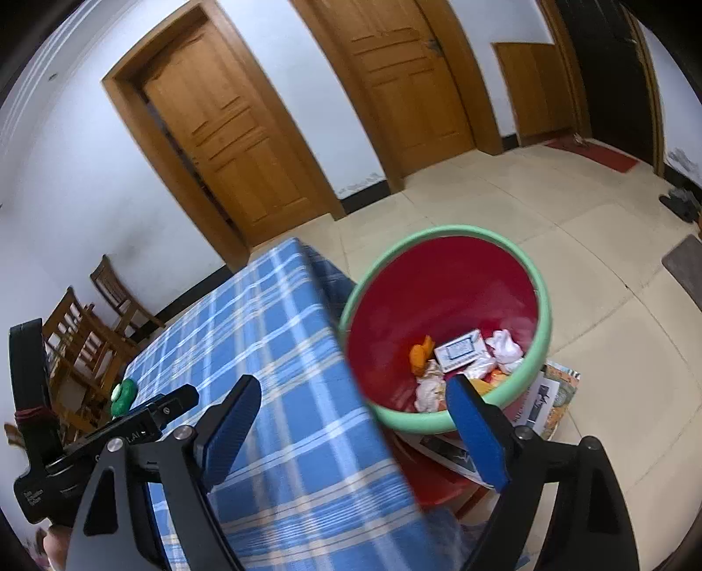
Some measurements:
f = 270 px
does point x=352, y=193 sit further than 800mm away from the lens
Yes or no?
Yes.
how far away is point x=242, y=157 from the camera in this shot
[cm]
About 164.7cm.
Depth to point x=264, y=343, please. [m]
About 0.309m.
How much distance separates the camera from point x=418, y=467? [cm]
About 34.8cm.
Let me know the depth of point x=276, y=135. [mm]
About 1537mm.
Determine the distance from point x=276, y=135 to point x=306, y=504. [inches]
About 77.3in.
